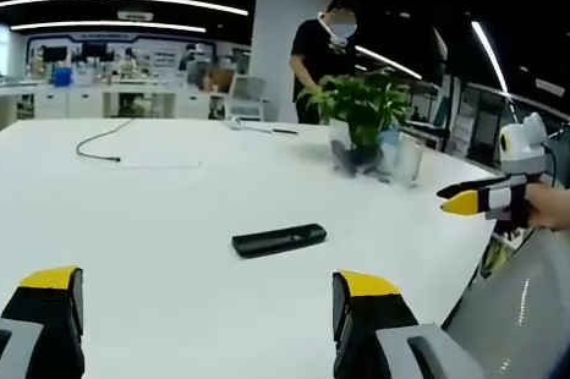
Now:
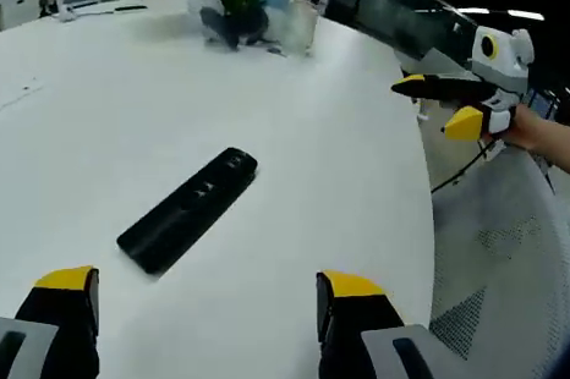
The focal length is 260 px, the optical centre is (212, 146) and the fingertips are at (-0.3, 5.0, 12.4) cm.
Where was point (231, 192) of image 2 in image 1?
[306, 243]
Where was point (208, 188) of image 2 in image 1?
[294, 237]
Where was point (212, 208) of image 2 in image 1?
[291, 245]
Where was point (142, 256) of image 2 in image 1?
[242, 250]
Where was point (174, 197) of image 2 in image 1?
[272, 232]
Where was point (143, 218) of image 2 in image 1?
[252, 234]
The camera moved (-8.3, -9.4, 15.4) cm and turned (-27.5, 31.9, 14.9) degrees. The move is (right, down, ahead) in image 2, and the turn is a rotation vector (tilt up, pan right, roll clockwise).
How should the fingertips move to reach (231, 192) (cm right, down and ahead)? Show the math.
Match in image 1: (306, 243)
Lens distortion: too large to triangulate
Depth by eye ≈ 22.9 cm
Right of the camera = (x - centre x) × depth / focal length = (231 - 212) × 22.9 / 260 = 1.7 cm
Down from the camera = (y - centre y) × depth / focal length = (192 - 146) × 22.9 / 260 = 4.1 cm
Offset = (right, down, depth) - fingertips = (1.7, 4.1, 22.9) - (-0.3, 5.0, 12.4) = (2.0, -0.9, 10.5) cm
Between the fingers? no
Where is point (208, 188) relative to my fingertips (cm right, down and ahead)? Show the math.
Match in image 1: (294, 237)
Lens distortion: too large to triangulate
Depth by eye ≈ 22.0 cm
Right of the camera = (x - centre x) × depth / focal length = (208 - 212) × 22.0 / 260 = -0.3 cm
Down from the camera = (y - centre y) × depth / focal length = (188 - 146) × 22.0 / 260 = 3.6 cm
Offset = (right, down, depth) - fingertips = (-0.3, 3.6, 22.0) - (-0.3, 5.0, 12.4) = (0.0, -1.4, 9.6) cm
Between the fingers? no
